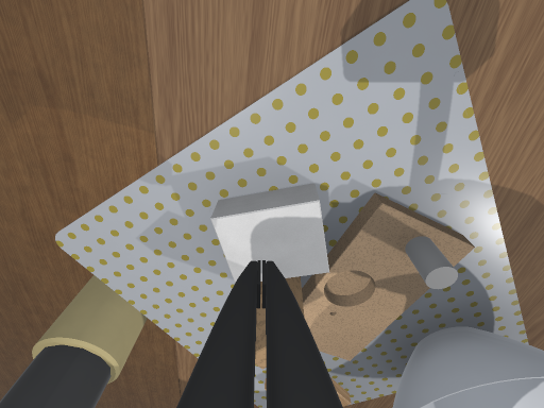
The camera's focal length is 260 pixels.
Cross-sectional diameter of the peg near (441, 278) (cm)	2.0
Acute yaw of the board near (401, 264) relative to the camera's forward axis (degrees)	23
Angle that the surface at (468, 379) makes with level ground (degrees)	73
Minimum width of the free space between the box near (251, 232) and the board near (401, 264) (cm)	0.5
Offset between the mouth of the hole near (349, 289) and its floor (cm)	1.2
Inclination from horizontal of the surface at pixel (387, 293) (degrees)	0
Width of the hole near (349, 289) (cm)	4.3
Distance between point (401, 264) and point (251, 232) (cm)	12.2
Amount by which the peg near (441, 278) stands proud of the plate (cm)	3.2
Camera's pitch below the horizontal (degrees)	61
